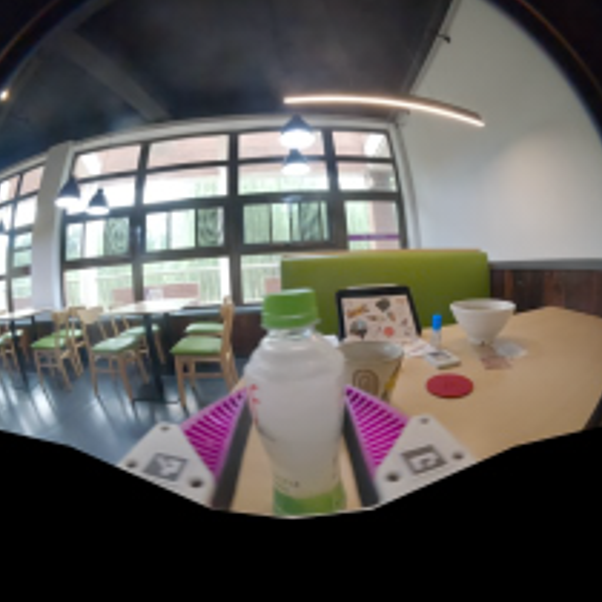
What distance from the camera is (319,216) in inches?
123.30

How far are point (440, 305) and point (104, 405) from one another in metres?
2.762

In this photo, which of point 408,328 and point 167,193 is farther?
point 167,193

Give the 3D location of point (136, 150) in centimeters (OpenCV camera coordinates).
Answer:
(-236.8, -215.3, 251.1)

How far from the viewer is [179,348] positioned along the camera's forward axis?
1.746 metres

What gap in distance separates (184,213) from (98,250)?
1444mm

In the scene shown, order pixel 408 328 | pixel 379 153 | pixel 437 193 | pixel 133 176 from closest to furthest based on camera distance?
pixel 408 328 → pixel 437 193 → pixel 133 176 → pixel 379 153

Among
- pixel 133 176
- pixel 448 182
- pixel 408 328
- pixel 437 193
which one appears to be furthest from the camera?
pixel 133 176

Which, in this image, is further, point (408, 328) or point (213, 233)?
point (213, 233)

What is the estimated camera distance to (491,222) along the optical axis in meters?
1.460

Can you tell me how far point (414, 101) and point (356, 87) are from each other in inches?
83.59

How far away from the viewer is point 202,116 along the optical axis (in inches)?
98.23

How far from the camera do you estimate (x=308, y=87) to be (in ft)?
7.365

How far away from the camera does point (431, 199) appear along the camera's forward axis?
2.411 meters

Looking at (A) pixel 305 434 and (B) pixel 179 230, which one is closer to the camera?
(A) pixel 305 434

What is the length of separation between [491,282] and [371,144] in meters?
2.829

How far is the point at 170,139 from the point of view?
8.701 ft

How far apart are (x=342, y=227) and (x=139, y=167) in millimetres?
2995

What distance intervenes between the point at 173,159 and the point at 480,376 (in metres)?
3.809

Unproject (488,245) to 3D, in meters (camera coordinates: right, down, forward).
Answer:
(1.531, -0.432, 1.565)

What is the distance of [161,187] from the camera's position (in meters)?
2.782

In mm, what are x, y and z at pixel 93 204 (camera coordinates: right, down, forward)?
(-2201, -997, 1795)

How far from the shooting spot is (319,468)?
0.360 feet
